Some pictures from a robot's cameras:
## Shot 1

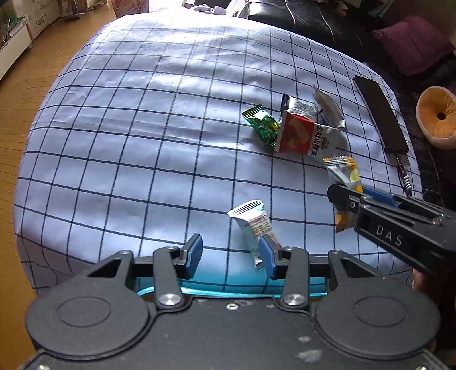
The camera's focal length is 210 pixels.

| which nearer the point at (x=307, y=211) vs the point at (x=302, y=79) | The point at (x=307, y=211) |
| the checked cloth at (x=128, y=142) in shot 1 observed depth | 21 cm |
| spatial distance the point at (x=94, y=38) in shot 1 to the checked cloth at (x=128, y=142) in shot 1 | 27 cm |
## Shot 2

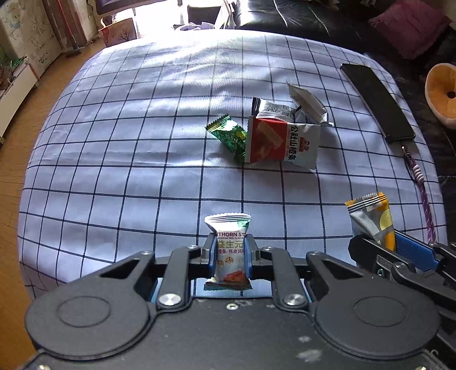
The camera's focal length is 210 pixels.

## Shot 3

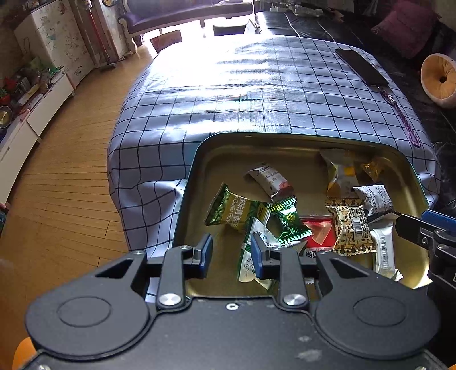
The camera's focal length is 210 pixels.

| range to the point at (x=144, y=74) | 46 cm |
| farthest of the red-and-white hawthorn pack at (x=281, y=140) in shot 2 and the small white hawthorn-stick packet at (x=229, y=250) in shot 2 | The red-and-white hawthorn pack |
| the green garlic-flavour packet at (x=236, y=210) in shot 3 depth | 22 cm |
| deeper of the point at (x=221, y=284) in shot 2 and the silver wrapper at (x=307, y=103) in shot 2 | The silver wrapper at (x=307, y=103) in shot 2 |
